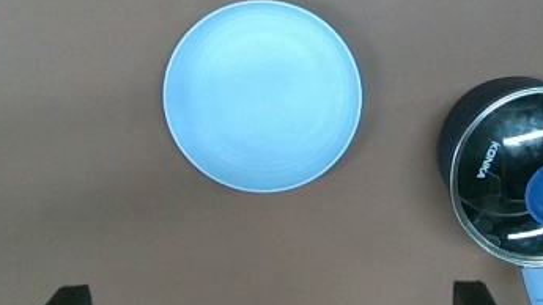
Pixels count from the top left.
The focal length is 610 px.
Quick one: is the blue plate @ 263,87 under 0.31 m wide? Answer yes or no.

yes

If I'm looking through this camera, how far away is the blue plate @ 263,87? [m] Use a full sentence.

The estimated depth of the blue plate @ 263,87 from the camera is 0.632 m.

